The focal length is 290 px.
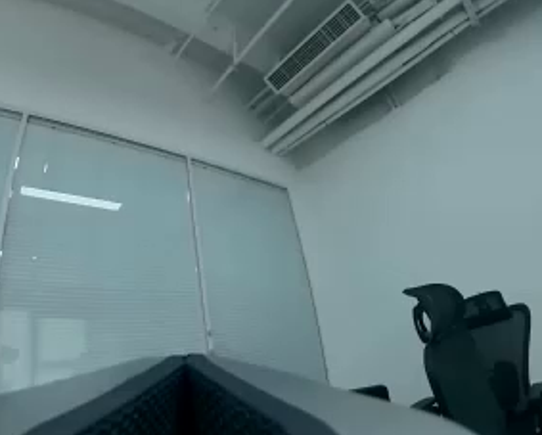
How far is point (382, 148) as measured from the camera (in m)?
2.468

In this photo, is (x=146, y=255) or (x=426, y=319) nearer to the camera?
(x=146, y=255)

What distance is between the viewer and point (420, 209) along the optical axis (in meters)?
2.165

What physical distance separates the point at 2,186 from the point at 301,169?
258.0 centimetres

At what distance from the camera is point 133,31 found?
2.044 metres

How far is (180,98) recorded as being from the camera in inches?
85.40

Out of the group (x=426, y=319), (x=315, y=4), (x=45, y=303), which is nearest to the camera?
(x=45, y=303)

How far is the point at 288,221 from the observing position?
8.390 feet

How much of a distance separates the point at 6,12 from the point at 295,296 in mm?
3065

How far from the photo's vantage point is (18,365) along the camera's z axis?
0.791 m

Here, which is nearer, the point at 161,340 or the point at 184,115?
the point at 161,340

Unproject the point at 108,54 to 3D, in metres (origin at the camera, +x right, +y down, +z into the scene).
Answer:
(-1.172, -1.267, 1.792)

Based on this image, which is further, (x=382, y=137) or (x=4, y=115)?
(x=382, y=137)

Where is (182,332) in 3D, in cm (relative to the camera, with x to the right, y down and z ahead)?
(-44.8, 61.8, 142.5)

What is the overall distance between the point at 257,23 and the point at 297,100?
76.5 cm

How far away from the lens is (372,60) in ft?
6.688

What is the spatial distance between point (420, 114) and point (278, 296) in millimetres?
1826

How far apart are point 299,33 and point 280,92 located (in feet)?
2.326

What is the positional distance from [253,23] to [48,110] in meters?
1.835

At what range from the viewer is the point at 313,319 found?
228.1cm

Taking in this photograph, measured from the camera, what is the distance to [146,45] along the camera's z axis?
2140 millimetres

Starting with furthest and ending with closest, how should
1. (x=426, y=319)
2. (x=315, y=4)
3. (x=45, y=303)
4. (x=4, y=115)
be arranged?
(x=315, y=4), (x=426, y=319), (x=4, y=115), (x=45, y=303)

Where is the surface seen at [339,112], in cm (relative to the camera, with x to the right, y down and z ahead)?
(61.4, -89.7, 247.8)
